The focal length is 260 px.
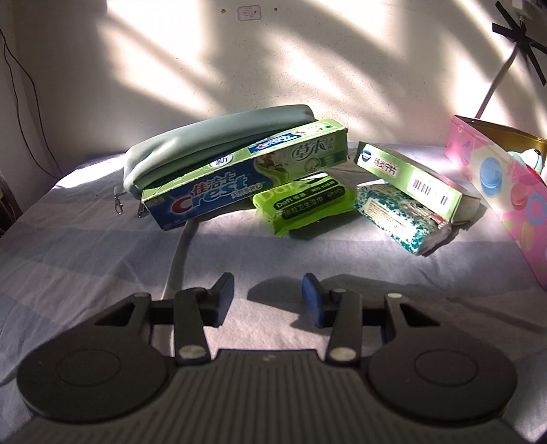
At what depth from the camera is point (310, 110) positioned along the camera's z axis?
266 mm

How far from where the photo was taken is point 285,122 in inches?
9.48

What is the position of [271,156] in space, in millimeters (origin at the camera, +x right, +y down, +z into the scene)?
(4, -55, 220)

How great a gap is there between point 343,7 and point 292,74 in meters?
0.137

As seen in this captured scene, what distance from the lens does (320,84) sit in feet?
1.130

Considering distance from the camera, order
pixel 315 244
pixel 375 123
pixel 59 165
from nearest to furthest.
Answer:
pixel 315 244, pixel 375 123, pixel 59 165

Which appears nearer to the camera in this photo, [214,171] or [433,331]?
[433,331]

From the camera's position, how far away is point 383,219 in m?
0.188

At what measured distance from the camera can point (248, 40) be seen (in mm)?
311

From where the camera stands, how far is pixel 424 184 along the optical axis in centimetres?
18.5

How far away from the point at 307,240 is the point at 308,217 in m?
0.020

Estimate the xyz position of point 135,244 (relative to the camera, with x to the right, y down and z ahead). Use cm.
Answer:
(-12.5, 2.4, 22.2)

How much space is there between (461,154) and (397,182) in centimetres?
18.9

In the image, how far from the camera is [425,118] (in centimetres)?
34.5

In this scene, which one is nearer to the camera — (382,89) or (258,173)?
(258,173)

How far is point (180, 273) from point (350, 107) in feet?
1.123

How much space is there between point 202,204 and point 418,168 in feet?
0.646

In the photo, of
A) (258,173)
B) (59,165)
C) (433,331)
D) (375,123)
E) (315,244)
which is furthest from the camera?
(59,165)

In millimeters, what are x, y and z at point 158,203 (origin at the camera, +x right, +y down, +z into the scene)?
(-96, -15, 215)

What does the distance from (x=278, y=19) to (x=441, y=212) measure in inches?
12.92

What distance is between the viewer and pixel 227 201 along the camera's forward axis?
238mm

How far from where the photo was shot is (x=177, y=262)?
0.657 ft

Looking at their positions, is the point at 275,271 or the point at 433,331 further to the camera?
the point at 275,271
